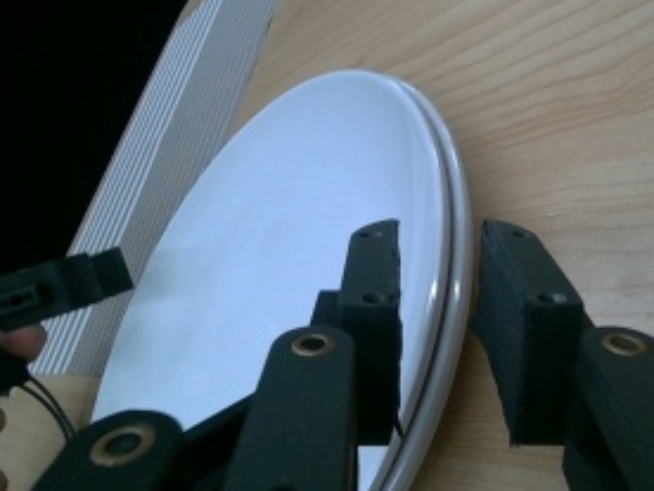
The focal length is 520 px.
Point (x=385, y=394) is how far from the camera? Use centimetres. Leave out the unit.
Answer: 7.4
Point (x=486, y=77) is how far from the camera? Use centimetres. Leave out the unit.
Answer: 18.0
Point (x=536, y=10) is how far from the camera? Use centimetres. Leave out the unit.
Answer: 17.3
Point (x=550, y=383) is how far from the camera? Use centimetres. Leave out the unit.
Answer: 6.9
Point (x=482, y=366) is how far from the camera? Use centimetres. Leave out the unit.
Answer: 13.6
